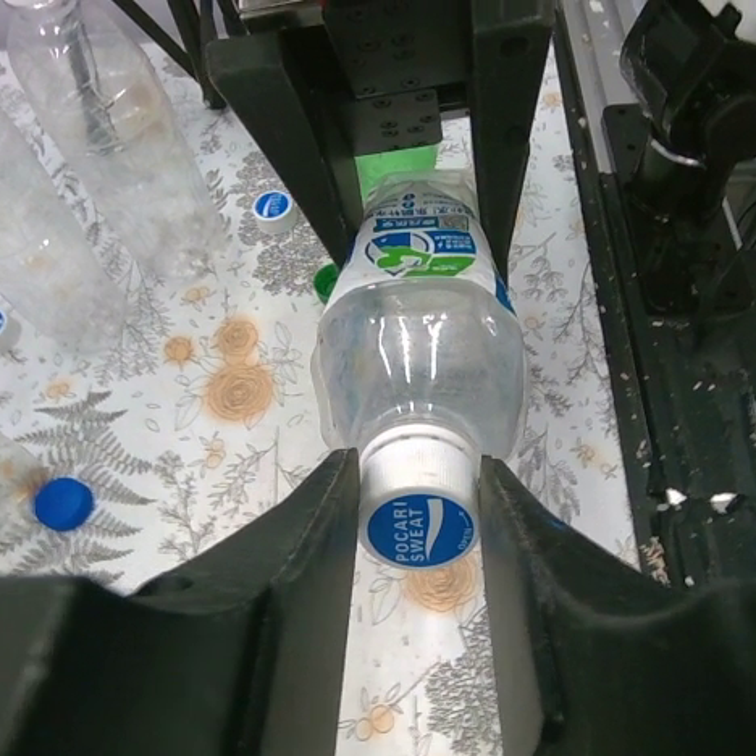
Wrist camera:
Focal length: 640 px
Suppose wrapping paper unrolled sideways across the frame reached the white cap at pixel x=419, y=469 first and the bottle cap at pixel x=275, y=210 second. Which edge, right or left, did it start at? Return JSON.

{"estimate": "right"}

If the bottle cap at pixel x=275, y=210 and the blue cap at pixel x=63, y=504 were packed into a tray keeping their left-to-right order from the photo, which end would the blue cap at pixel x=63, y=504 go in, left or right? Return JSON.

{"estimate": "left"}

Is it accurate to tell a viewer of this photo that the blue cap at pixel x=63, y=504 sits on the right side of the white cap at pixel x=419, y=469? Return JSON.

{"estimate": "no"}

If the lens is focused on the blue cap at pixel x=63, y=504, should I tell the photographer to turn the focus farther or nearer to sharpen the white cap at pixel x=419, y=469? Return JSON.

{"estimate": "nearer"}

